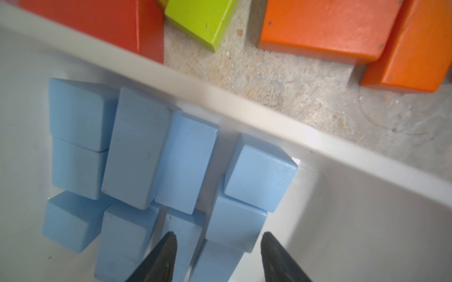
When the green block at (203, 18) is spotted before the orange block at (339, 30) during a straight side-to-side glance across the photo, toward which side, right or left, is the glance moving? -> Right.
If the arm is centered on the orange block at (339, 30) and needs to be centered on the green block at (203, 18), does it move right or left in the camera view? -> Left.
